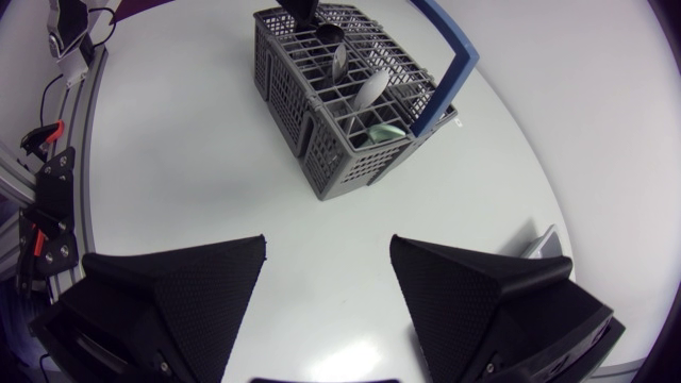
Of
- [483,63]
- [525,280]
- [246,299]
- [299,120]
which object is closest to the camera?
[525,280]

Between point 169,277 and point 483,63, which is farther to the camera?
point 483,63

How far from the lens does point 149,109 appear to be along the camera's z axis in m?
0.272

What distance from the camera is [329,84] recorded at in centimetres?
19.8

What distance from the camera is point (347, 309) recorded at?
0.237 meters

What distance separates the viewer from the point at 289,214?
0.874ft

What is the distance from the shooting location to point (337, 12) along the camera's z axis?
261 mm

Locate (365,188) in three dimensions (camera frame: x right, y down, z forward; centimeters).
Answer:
(4.4, 1.2, 30.2)

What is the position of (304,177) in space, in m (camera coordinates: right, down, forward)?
(-0.031, -0.002, 0.289)

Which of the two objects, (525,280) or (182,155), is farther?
(182,155)

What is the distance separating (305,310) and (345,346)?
6.2 cm

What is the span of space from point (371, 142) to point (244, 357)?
24.7 cm

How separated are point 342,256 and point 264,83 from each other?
234 millimetres

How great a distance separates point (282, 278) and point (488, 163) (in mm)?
407

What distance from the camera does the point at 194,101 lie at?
0.294 metres

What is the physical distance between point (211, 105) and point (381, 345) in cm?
37.6

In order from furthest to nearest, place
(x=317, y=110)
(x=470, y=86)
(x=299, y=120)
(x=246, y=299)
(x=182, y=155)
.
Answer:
1. (x=470, y=86)
2. (x=182, y=155)
3. (x=299, y=120)
4. (x=317, y=110)
5. (x=246, y=299)

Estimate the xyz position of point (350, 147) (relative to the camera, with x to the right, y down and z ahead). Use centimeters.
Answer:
(1.5, -2.3, 17.7)

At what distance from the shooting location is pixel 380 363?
21.6 centimetres

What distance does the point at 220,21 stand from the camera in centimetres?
38.1

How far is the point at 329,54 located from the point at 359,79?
0.124 feet

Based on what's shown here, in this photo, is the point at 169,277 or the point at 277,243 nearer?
the point at 169,277

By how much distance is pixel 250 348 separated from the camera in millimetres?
196
